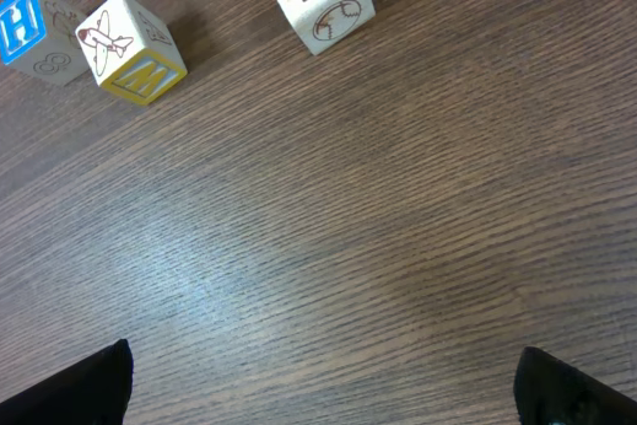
According to the wrist camera, the yellow-marked cube sits relative to the claw's center line at 7 cm up.
Straight-line range from the fingertips to the brown drawing at [336, 20]: 13 cm.
To be in line with the yellow-marked cube, the fingertips should slide 9 cm left.
